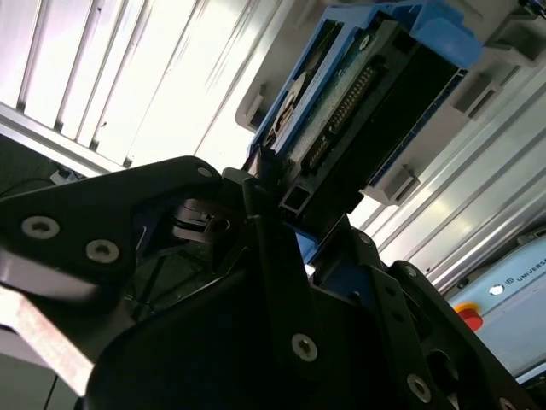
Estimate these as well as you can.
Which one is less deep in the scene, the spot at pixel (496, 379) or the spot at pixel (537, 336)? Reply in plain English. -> The spot at pixel (496, 379) is the nearer one.
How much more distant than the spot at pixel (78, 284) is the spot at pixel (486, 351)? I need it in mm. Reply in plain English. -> My estimate is 32 millimeters.
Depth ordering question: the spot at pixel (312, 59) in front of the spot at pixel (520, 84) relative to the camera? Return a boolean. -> True
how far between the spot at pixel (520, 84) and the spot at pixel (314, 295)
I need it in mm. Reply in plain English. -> Just about 366 millimeters.
